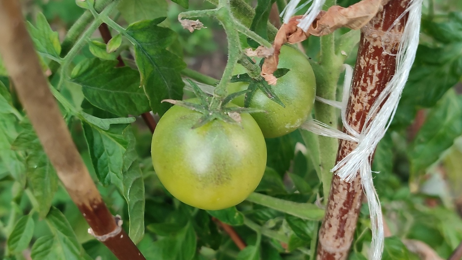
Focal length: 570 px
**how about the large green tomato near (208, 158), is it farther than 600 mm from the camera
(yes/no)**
No

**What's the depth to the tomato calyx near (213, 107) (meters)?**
Depth: 0.274 m.

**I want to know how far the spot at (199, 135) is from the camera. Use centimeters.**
The camera is 27.1 cm from the spot at (199, 135).

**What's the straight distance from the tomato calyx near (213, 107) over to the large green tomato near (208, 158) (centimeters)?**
About 2.5 cm.

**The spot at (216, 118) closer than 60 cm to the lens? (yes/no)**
Yes

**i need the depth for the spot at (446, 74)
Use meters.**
Somewhere near 0.389 m.

